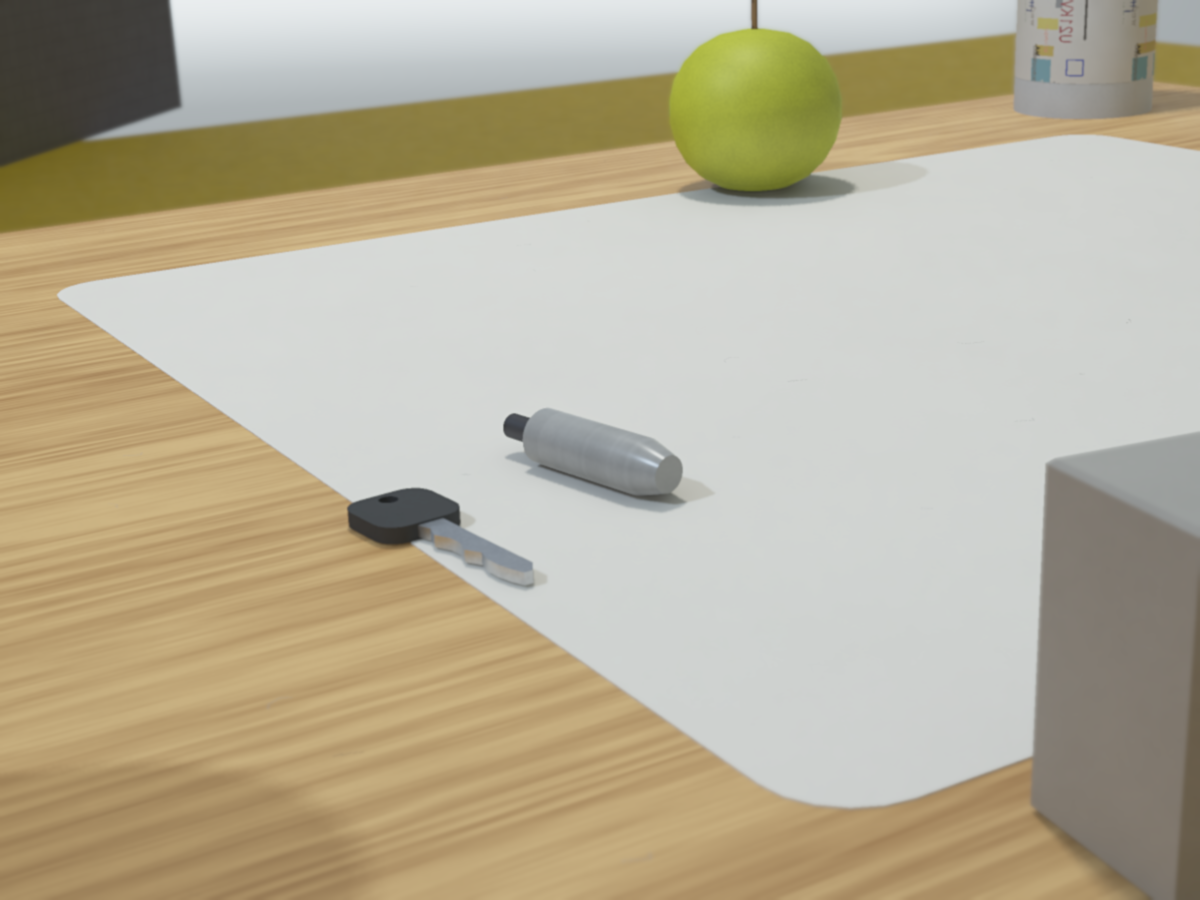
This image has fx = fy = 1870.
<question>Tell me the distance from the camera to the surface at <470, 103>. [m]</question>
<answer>5.255m</answer>
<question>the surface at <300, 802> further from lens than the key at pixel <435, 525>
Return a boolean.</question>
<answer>False</answer>
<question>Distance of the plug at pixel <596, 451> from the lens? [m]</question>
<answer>0.372m</answer>
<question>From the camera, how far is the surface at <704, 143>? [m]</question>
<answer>0.645m</answer>
